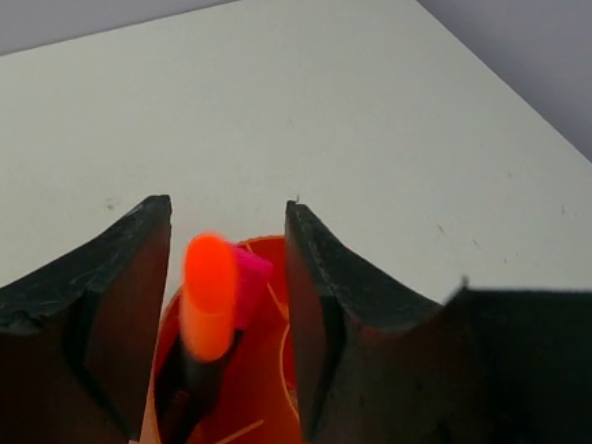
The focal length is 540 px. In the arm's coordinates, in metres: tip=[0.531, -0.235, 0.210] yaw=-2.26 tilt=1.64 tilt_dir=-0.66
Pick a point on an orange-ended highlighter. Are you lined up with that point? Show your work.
Orange-ended highlighter: pixel (192, 372)
Spot straight below the gripper: (106, 417)
Offset right in the image ≈ 0.019 m
Offset up in the image ≈ -0.006 m (measured parallel to the ground, though from here the point appears above the landing spot)
Image right, in the arm's axes = (cos(yaw), sin(yaw)) = (cos(-2.26), sin(-2.26)) = (-0.636, -0.772)
Image up, in the arm's axes = (-sin(yaw), cos(yaw)) = (0.772, -0.636)
Move = offset right × image right + offset up × image up = 0.019 × (-0.636, -0.772) + (-0.006) × (0.772, -0.636) = (-0.017, -0.011) m
New position = tip + move = (0.531, -0.235) + (-0.017, -0.011) = (0.514, -0.246) m
Distance to move = √((-0.017)² + (-0.011)²) = 0.02025 m
Lined up (within 0.02 m)? 0.02025 ≥ 0.02, so no
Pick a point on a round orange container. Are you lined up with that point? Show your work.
Round orange container: pixel (250, 437)
Spot straight below the gripper: (106, 417)
Offset right in the image ≈ 0.045 m
Offset up in the image ≈ -0.028 m
Image right, in the arm's axes = (cos(yaw), sin(yaw)) = (cos(-2.26), sin(-2.26)) = (-0.636, -0.772)
Image up, in the arm's axes = (-sin(yaw), cos(yaw)) = (0.772, -0.636)
Move = offset right × image right + offset up × image up = 0.045 × (-0.636, -0.772) + (-0.028) × (0.772, -0.636) = (-0.050, -0.017) m
New position = tip + move = (0.531, -0.235) + (-0.050, -0.017) = (0.481, -0.252) m
Distance to move = √((-0.050)² + (-0.017)²) = 0.053 m
Lined up (within 0.02 m)? 0.053 ≥ 0.02, so no
